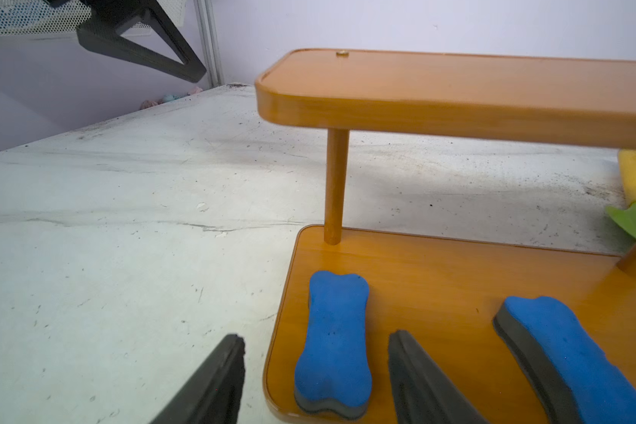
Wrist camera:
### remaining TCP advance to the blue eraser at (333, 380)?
1.2 cm

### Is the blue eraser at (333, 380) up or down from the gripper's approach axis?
down

